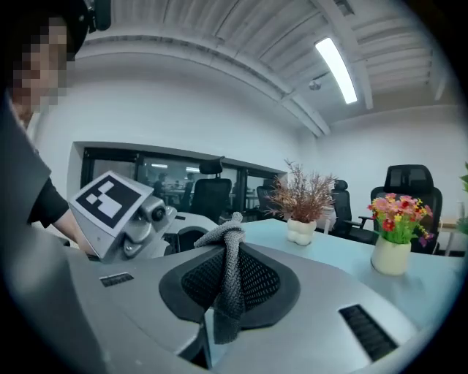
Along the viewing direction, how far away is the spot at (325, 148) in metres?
2.30
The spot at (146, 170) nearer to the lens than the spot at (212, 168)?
no
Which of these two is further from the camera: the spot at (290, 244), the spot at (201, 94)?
spot at (201, 94)
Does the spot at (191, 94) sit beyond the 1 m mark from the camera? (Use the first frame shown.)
yes
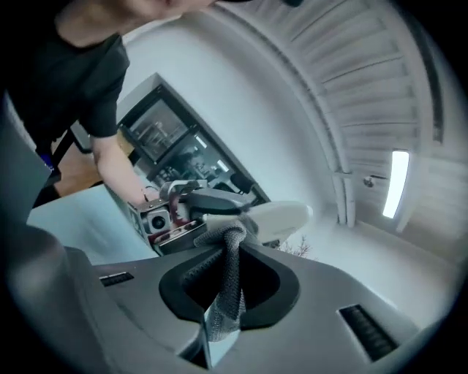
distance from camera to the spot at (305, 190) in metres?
2.18
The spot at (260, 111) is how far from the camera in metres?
1.56
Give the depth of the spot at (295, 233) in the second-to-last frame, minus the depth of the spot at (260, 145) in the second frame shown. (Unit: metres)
-1.35
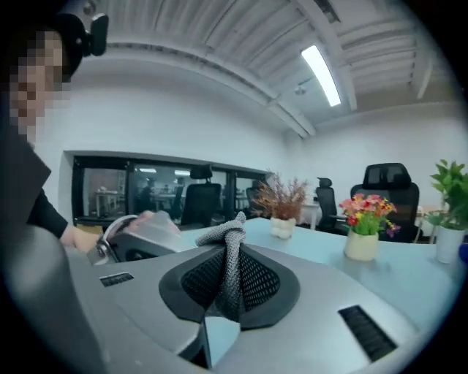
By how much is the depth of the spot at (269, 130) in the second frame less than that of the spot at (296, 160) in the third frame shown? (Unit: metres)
1.21
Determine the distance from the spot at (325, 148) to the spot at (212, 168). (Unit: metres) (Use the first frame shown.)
2.98
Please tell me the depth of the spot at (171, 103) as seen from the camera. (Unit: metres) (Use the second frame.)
1.37
